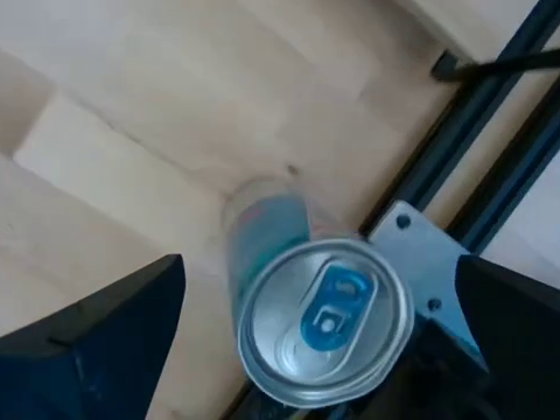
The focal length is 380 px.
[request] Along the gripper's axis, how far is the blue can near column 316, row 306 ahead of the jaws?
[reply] ~1.4 centimetres
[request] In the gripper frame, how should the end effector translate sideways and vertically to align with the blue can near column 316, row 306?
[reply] left: 0.2 centimetres and down: 2.2 centimetres
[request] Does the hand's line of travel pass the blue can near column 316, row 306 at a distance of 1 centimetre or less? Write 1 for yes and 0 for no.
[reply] 0
